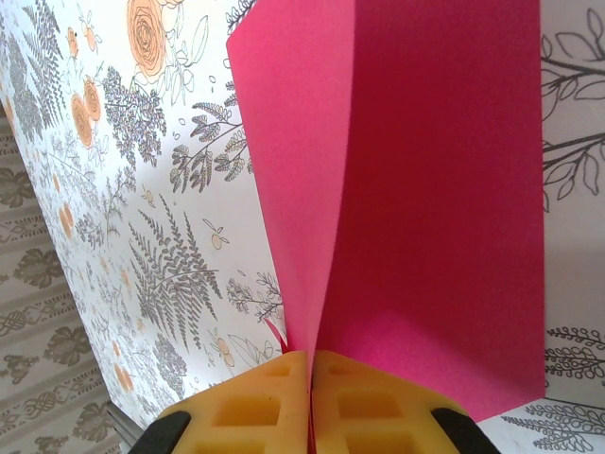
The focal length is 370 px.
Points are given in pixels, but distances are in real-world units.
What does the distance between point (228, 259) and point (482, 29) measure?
137 mm

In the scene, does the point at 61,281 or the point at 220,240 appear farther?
the point at 61,281

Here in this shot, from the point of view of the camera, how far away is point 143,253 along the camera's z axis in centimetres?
26.3

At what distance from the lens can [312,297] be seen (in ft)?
0.427

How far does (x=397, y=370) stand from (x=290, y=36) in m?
0.103

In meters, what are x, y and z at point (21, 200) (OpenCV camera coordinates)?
(-0.477, -0.045, 0.613)

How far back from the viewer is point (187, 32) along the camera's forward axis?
0.148 meters

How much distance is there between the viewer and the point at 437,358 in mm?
99

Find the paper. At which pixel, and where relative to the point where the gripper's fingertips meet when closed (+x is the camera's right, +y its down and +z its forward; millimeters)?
[424,190], offset (27, -44, -5)

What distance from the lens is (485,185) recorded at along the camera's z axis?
7.9 cm

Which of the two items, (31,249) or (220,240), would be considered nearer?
(220,240)

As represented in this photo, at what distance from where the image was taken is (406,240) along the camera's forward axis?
0.095 meters

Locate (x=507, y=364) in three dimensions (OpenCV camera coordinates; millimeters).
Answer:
(48, 33, 88)

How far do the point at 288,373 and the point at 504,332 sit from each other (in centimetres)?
5.1

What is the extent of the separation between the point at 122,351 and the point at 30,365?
0.305 meters

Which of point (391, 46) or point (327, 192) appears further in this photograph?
point (327, 192)

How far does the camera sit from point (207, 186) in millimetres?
170

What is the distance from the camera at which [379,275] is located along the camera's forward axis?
0.103 meters
